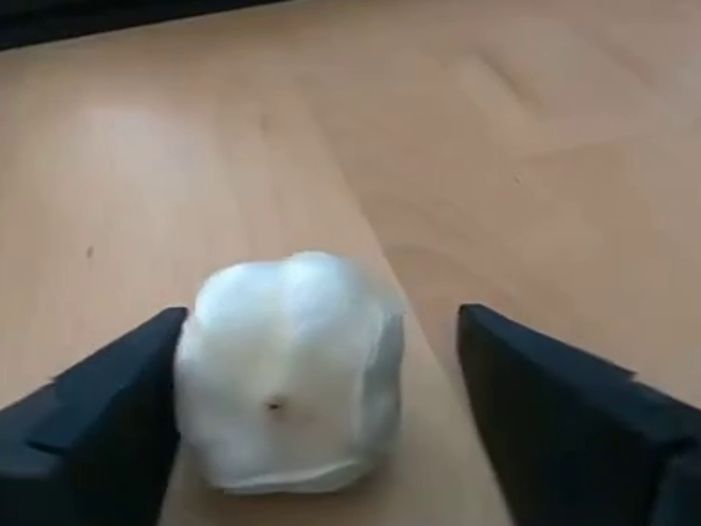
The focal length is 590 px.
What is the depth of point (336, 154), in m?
0.150
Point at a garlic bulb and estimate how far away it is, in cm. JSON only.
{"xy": [289, 353], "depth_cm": 8.0}
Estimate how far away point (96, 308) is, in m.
0.122
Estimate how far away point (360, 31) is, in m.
0.198
